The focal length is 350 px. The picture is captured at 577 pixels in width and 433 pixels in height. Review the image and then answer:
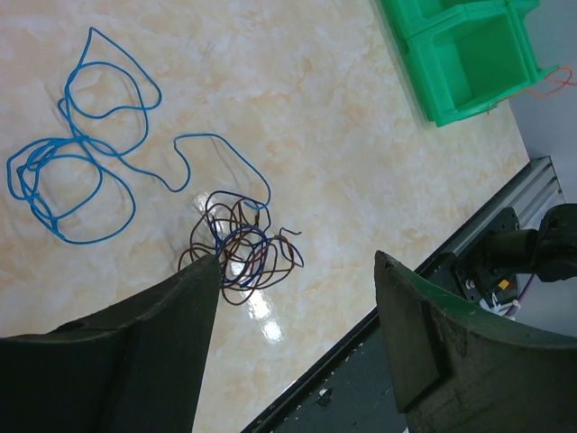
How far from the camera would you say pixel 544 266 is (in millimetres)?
431

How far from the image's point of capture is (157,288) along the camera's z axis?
0.342 ft

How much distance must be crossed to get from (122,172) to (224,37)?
0.17 meters

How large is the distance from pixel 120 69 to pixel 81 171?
0.295 feet

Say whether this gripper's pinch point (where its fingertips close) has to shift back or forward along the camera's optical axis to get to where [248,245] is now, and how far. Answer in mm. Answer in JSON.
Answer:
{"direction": "forward", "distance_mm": 159}

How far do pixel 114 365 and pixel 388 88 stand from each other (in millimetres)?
465

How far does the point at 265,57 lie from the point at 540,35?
563mm

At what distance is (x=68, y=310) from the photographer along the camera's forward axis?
24.3 cm

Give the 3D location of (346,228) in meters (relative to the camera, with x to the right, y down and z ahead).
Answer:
(0.059, 0.013, 0.390)

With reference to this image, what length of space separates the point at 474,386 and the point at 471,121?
0.58 meters

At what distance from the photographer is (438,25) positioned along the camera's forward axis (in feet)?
1.42

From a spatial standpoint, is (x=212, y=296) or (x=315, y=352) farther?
(x=315, y=352)

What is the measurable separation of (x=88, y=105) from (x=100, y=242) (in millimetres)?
105

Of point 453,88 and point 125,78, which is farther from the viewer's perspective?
point 453,88

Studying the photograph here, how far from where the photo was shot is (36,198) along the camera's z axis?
0.791ft

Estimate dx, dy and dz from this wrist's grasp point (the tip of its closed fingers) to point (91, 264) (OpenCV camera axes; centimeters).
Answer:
(-14.8, 1.6, 10.5)

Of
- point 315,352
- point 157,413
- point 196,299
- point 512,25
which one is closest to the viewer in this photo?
point 157,413

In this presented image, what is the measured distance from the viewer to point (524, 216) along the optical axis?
1.993 feet

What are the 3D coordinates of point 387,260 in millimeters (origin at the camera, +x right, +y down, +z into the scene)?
(35, 16, 132)

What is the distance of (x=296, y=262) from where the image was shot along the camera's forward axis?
34.9 centimetres

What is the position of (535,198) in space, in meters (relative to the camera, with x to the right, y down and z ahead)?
(0.448, -0.035, 0.643)

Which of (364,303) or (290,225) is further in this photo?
(364,303)

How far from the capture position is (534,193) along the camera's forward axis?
2.101ft

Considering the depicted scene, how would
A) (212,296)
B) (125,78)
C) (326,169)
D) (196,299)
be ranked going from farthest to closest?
(326,169)
(125,78)
(212,296)
(196,299)

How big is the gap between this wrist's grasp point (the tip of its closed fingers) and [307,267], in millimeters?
209

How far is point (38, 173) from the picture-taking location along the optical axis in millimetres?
241

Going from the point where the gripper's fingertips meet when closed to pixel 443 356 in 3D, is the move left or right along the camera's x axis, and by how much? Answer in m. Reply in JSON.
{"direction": "right", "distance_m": 0.033}
